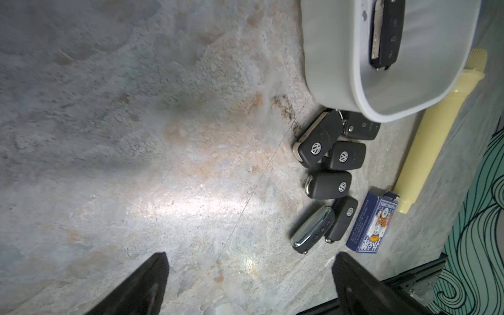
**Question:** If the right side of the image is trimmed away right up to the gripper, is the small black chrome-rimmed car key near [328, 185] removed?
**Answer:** yes

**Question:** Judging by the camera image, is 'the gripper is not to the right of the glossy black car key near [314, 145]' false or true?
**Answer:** true

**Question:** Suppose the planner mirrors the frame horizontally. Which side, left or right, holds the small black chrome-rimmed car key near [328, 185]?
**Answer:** left

